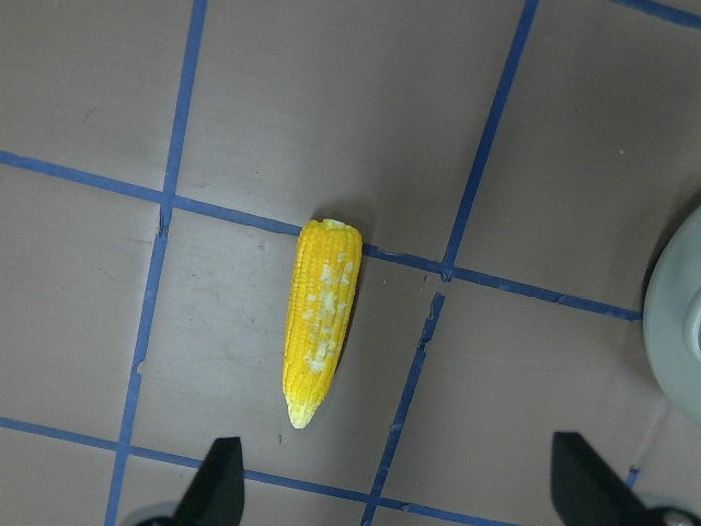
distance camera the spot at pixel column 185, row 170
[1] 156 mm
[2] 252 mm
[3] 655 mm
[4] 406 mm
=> 4
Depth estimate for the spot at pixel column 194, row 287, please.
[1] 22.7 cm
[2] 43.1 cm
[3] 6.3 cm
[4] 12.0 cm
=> 2
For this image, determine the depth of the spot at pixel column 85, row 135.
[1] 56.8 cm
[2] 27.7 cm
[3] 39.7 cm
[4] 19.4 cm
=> 3
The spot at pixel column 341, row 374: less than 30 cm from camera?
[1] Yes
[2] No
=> 2
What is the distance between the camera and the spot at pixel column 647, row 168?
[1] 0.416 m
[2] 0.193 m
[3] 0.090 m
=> 1
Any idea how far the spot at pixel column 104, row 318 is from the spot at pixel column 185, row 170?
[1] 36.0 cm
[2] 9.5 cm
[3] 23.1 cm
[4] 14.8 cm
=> 4
